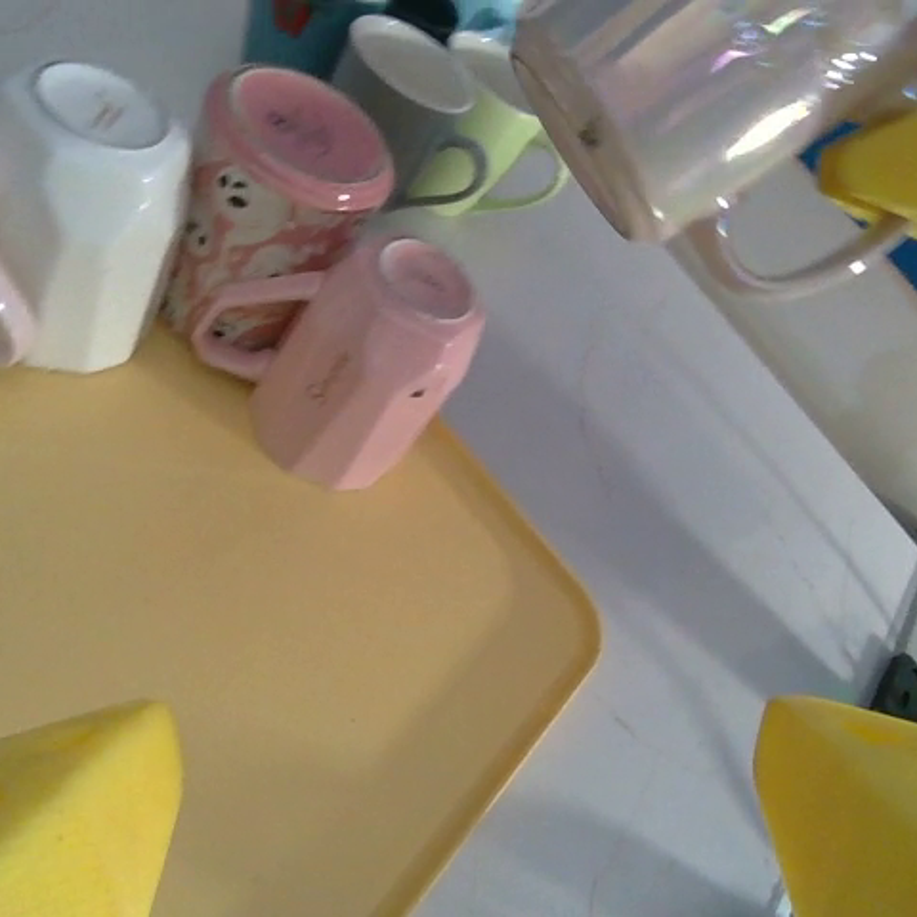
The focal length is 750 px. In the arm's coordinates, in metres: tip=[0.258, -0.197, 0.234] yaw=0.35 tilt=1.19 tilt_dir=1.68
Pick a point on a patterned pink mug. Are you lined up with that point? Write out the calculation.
Patterned pink mug: at (274, 211)
Where the gripper would land if lowered vertically: below the image
Error right in the image: about -0.025 m
Error up in the image: about 0.244 m
Image right, in the arm's axes = (cos(yaw), sin(yaw)) = (cos(0.35), sin(0.35)) = (0.939, 0.343)
Image up, in the arm's axes = (-sin(yaw), cos(yaw)) = (-0.343, 0.939)
Move = error right * image right + error up * image up = -0.025 * (0.939, 0.343) + 0.244 * (-0.343, 0.939) = (-0.107, 0.221) m
New position = tip + move = (0.258, -0.197) + (-0.107, 0.221) = (0.151, 0.024) m
Distance to move = sqrt((-0.107)^2 + 0.221^2) = 0.246 m
Lined up (within 0.02 m)? 0.246 >= 0.02, so no
